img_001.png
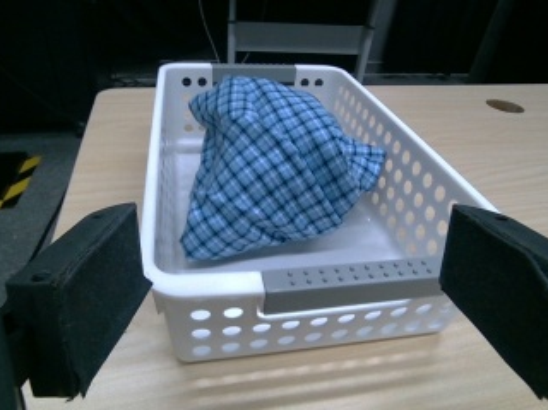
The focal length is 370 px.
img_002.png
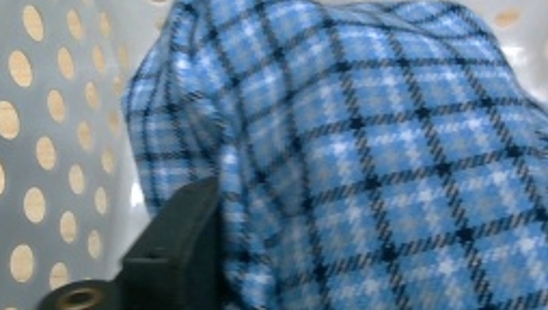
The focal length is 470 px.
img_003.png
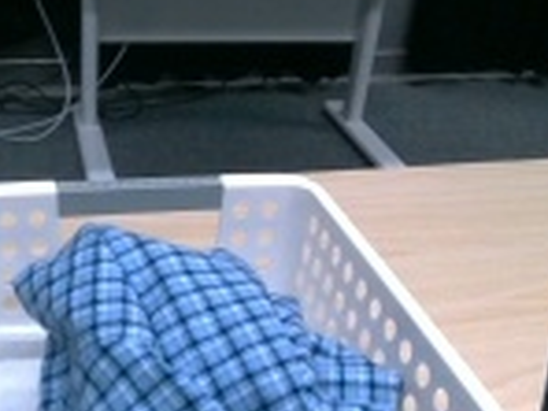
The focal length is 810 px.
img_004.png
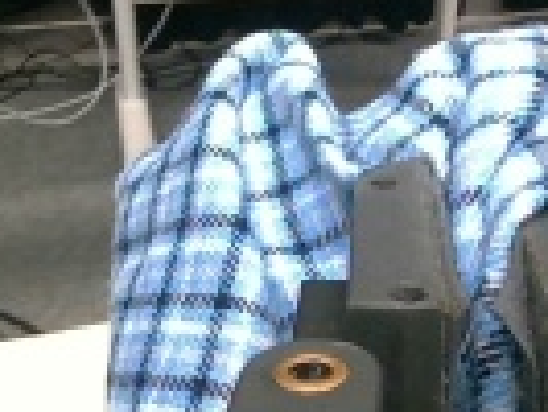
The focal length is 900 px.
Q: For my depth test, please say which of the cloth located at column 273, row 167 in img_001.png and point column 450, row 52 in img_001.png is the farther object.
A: point column 450, row 52 in img_001.png
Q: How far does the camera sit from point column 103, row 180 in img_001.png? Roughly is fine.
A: Depth: 31cm.
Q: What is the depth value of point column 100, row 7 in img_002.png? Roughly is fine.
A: Depth: 16cm.
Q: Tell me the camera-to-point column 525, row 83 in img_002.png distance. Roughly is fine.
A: About 17cm.
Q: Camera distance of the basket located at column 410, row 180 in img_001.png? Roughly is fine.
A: It's about 25cm away.
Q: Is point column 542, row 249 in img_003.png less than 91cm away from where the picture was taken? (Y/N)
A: Y.
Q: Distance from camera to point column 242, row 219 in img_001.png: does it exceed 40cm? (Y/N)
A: N.
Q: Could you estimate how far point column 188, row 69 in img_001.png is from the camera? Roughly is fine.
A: 33cm or so.
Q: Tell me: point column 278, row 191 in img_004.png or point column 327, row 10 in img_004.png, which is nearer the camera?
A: Closer: point column 278, row 191 in img_004.png
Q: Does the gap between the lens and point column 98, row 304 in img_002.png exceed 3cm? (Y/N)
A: Y.
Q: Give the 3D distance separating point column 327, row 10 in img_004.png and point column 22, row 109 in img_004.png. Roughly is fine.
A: That's roughly 84cm.
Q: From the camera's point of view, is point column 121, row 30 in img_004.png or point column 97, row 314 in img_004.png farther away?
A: Probably point column 121, row 30 in img_004.png.
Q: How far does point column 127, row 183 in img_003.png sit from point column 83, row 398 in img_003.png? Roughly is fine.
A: 14cm or so.
